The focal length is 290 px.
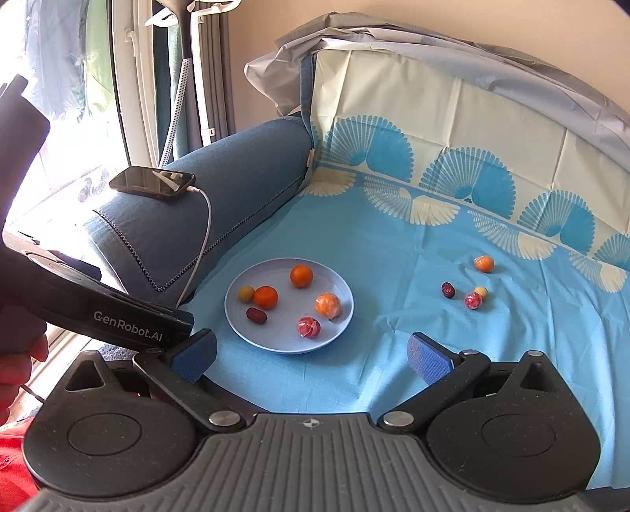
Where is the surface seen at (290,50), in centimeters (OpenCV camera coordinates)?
(-6.4, -61.5, 68.8)

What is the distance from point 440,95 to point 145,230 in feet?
2.415

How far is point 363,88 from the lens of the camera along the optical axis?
2.269 ft

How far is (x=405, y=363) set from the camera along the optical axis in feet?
1.290

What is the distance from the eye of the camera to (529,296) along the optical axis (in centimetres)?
48.9

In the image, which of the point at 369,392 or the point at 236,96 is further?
the point at 236,96

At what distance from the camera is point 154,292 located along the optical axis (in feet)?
1.315

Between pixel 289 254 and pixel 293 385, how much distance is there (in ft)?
0.877

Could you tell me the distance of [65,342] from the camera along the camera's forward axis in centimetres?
84.2

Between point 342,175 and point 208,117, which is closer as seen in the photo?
point 342,175

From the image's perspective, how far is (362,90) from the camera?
696 mm

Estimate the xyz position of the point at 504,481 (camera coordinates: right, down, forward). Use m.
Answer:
(0.034, 0.038, 0.033)

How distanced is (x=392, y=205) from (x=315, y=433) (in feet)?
2.412

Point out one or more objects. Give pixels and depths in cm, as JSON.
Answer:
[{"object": "plate", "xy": [240, 315], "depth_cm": 44.4}]

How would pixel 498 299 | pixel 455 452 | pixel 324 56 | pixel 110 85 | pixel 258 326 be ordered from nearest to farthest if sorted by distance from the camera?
pixel 455 452 < pixel 258 326 < pixel 498 299 < pixel 324 56 < pixel 110 85

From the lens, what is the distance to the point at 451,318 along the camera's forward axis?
46.1 centimetres

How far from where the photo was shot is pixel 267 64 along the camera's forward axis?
71.3 centimetres

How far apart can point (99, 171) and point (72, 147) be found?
0.455 metres
